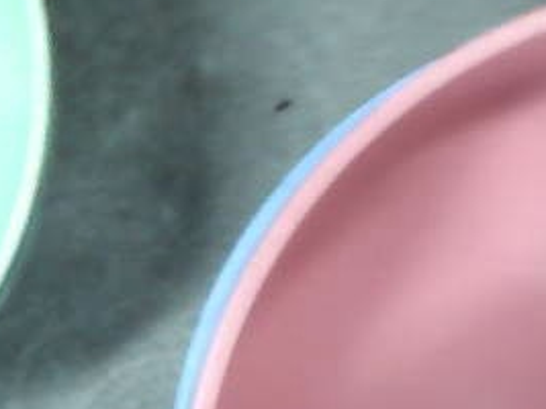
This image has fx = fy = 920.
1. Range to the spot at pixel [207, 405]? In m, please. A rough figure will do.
0.12 meters
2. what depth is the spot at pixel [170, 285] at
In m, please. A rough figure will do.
0.22 meters
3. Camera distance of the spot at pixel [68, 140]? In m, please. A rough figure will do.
0.23 meters
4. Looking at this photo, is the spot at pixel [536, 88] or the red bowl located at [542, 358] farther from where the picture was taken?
the red bowl located at [542, 358]
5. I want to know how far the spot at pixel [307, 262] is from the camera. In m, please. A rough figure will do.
0.16 meters
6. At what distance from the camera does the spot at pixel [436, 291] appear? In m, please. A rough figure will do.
0.18 meters
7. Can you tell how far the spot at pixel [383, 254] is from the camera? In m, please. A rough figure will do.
0.18 meters
